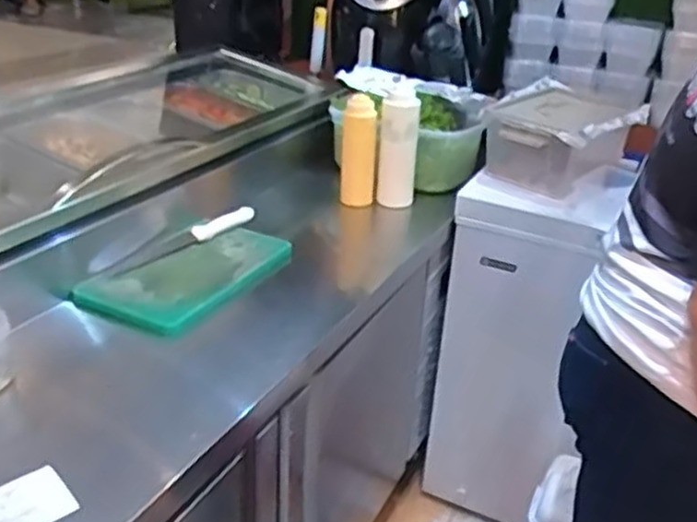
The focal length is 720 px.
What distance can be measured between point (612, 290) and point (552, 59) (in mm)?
1083

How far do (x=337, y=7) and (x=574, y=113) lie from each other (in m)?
0.75

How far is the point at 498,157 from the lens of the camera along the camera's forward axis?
5.240 ft

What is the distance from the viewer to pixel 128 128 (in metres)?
1.69

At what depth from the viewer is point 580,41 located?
6.000 ft

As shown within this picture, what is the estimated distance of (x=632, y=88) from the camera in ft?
5.98

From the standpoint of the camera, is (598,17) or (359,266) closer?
(359,266)

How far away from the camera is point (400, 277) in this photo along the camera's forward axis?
133.6cm

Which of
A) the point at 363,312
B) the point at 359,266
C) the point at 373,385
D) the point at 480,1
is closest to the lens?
the point at 363,312

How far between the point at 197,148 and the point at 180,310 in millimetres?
432

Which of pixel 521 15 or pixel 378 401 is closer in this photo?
pixel 378 401

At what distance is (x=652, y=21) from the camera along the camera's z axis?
1.87 m

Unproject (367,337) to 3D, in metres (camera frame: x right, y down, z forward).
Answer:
(0.033, 0.132, 1.260)

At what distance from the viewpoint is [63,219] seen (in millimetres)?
1116

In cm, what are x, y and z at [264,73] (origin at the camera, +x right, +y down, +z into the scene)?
(-26.0, -57.9, 222.6)

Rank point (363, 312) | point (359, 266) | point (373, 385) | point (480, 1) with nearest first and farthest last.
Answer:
point (363, 312) < point (373, 385) < point (359, 266) < point (480, 1)

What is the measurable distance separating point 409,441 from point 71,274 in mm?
916

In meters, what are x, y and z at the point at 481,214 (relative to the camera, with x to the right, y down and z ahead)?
(0.281, -0.098, 1.514)

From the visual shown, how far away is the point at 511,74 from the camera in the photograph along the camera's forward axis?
1939 mm

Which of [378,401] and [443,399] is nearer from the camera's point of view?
[378,401]

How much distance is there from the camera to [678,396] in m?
0.91

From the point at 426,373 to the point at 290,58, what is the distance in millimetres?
1116

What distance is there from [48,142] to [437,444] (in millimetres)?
1172
